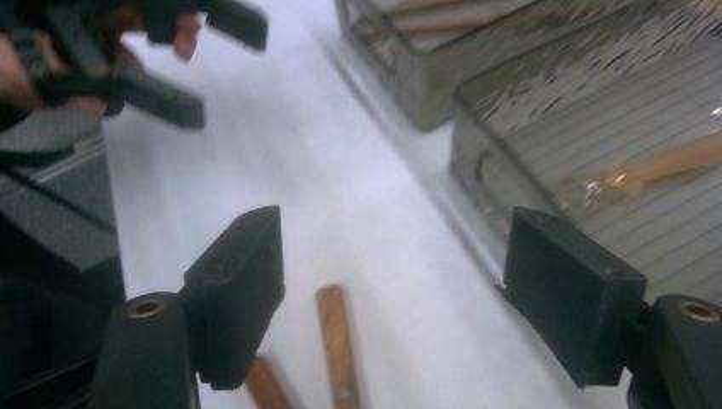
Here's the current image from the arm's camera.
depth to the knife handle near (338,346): 8.3 in
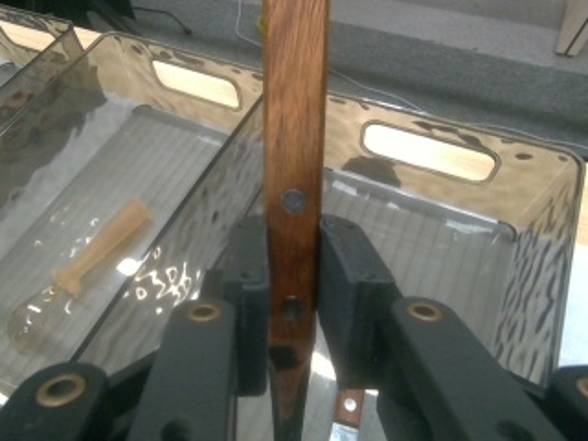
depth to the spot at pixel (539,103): 51.5 in
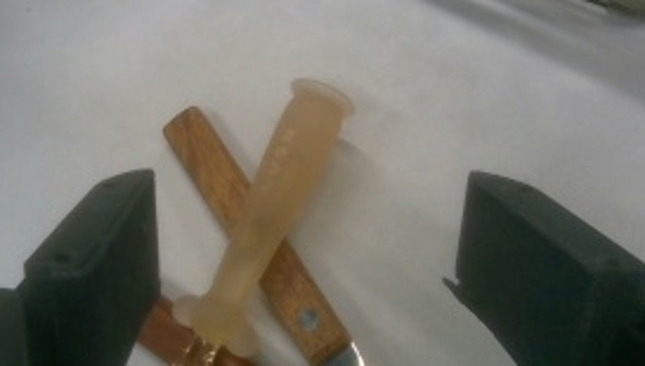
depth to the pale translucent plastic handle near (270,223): 5.7 in
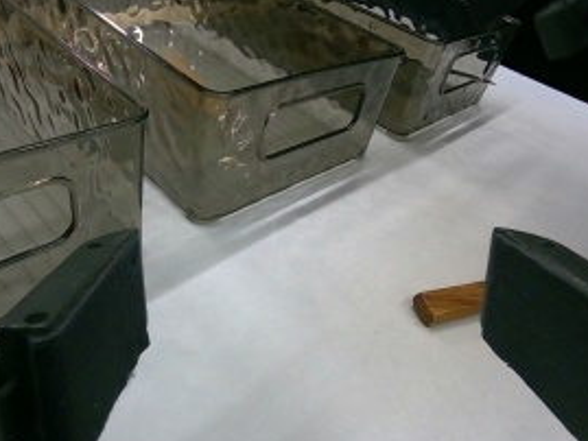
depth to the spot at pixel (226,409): 6.9 in
